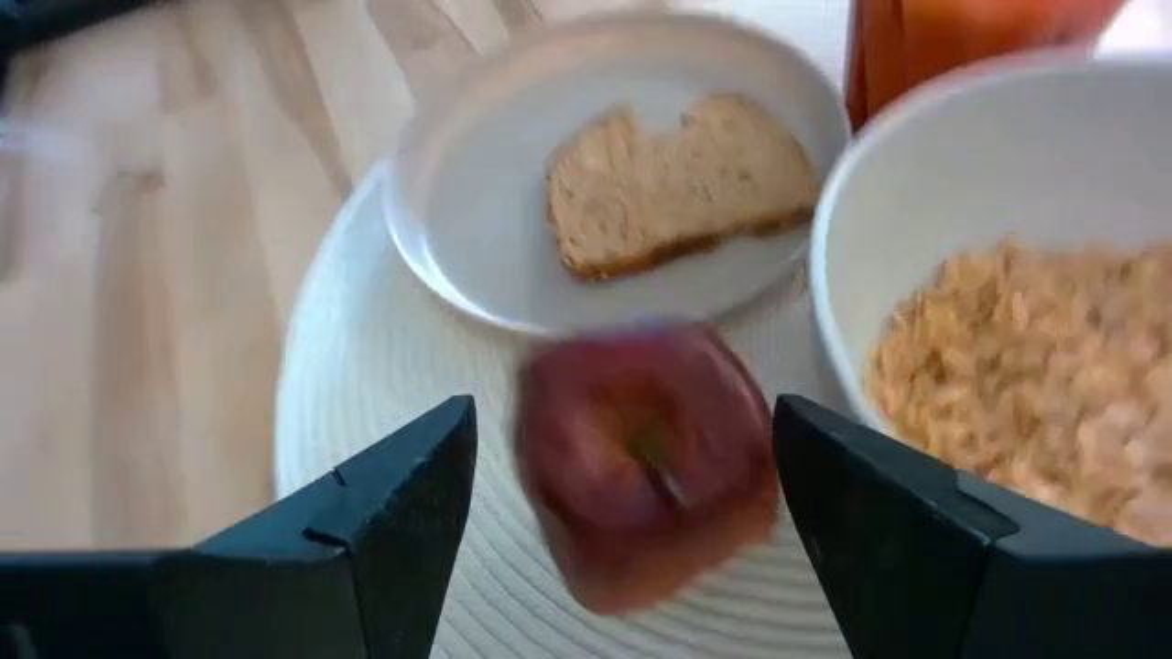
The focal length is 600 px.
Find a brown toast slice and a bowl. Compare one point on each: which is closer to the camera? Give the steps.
Brown toast slice: at (652, 194), depth: about 23.4 cm
Bowl: at (1022, 149), depth: about 16.8 cm
Comparison: 16.8 < 23.4
Closer: bowl
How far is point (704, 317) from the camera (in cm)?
19.6
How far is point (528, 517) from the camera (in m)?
0.187
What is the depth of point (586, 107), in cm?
28.3
